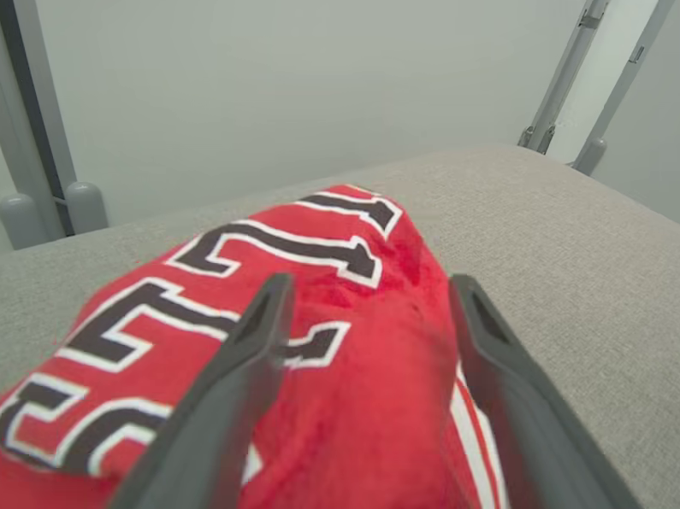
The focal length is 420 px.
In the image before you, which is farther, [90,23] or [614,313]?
[90,23]

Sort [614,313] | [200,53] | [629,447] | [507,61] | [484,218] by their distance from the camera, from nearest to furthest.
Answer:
[629,447], [614,313], [484,218], [200,53], [507,61]

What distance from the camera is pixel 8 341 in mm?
235

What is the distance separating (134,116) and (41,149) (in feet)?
0.36

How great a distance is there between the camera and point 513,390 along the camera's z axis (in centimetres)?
6.9

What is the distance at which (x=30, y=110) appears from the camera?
0.49 metres

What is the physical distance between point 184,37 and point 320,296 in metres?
0.51

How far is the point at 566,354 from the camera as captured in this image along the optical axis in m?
0.25

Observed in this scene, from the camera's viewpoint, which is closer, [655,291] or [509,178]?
[655,291]

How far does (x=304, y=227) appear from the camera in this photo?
0.14 metres

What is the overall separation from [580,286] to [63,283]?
358 mm

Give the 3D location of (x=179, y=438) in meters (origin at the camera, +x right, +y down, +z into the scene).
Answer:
(-0.026, 0.030, 0.070)

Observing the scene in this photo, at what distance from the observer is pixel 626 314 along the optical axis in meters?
0.29

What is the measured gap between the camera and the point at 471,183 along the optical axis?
1.411 feet

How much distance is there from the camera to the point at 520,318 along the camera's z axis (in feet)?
0.89

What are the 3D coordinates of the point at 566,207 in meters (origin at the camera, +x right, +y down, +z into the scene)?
(0.229, -0.047, 0.404)

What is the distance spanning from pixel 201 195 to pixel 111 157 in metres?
0.13
